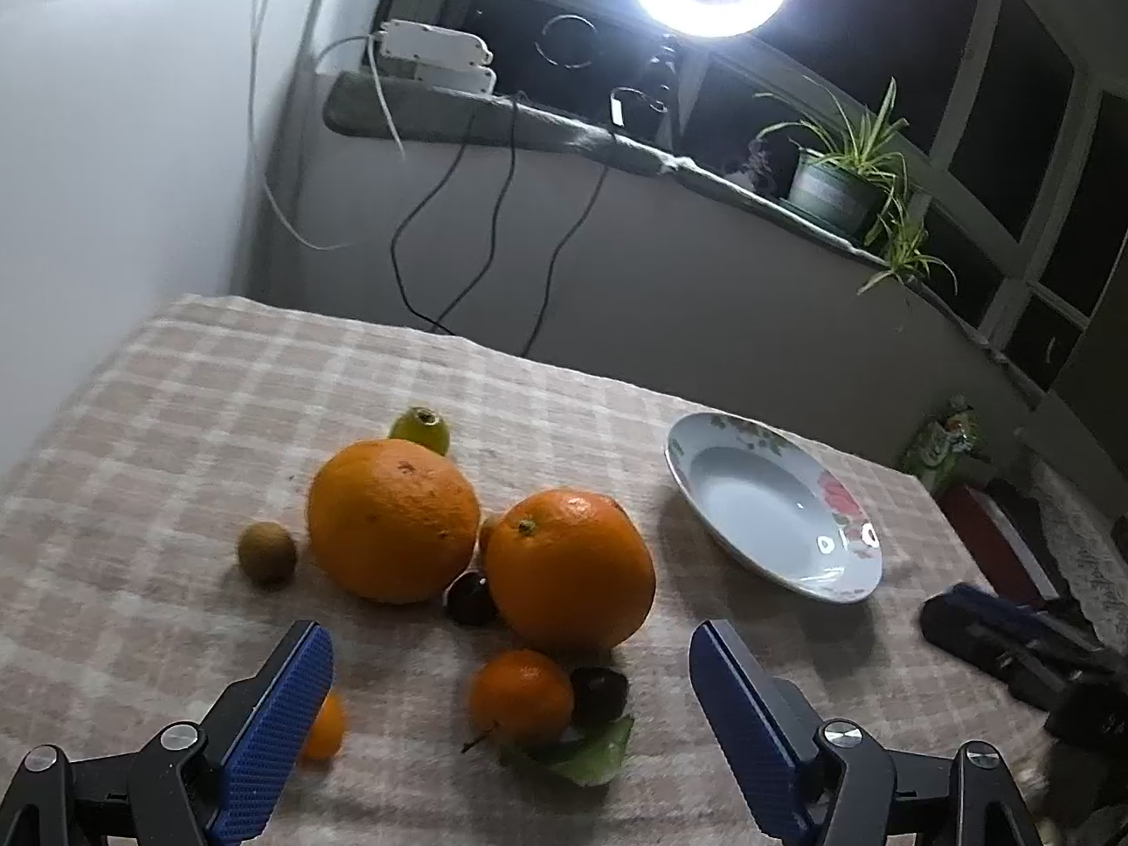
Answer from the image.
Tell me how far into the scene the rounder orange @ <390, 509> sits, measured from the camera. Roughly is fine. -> 20 centimetres from the camera.
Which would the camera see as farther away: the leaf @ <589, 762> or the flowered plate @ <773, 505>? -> The flowered plate is further away.
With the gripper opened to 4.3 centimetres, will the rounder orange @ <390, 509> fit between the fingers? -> no
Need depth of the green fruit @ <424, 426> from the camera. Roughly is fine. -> 29 centimetres.
